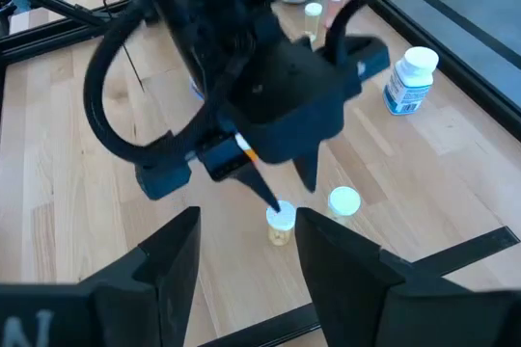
### State the lateral offset of the pale yellow bottle located at column 281, row 221 with respect to the gripper tips.
1.7 inches right

### Determine whether the cap located at column 420, row 57 is positioned to the right of the gripper in the frame. True or false?
true

### How much farther forward along the approach axis is the cap located at column 420, row 57 than the fingertips?
approx. 12.7 inches

